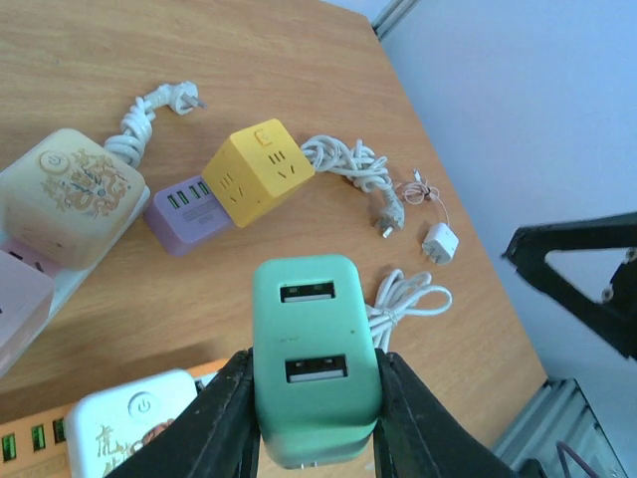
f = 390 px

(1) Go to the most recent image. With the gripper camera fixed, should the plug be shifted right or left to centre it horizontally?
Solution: left
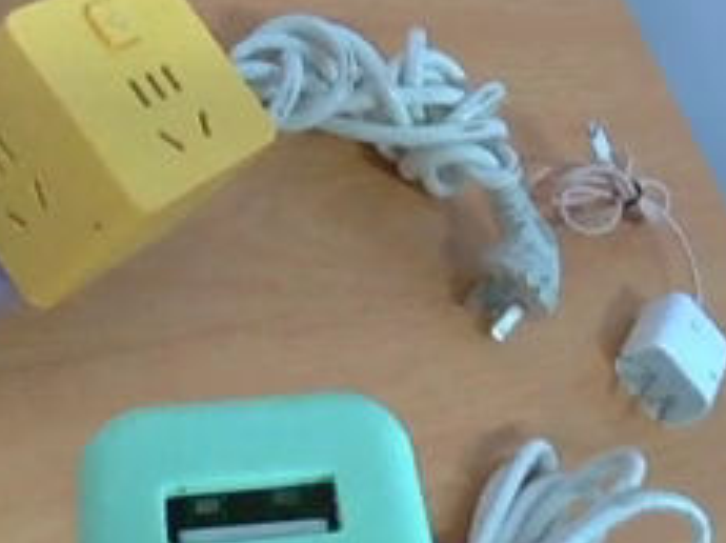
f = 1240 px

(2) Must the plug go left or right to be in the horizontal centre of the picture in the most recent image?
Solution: left
